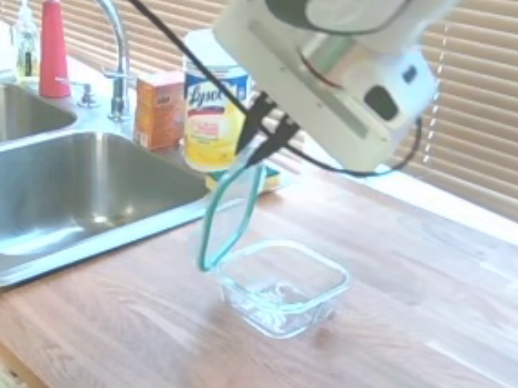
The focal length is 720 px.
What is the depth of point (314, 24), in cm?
47.6
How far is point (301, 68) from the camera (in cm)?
62.0
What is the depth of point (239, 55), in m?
0.651
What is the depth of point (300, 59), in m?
0.616
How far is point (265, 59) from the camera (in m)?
0.635
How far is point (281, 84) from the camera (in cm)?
64.0
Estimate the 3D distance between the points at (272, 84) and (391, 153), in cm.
12.4
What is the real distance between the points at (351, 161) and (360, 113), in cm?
4.9
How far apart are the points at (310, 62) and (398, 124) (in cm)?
8.8
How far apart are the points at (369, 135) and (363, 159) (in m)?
0.023
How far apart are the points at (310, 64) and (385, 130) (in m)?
0.081
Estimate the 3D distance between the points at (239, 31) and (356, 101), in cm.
12.5
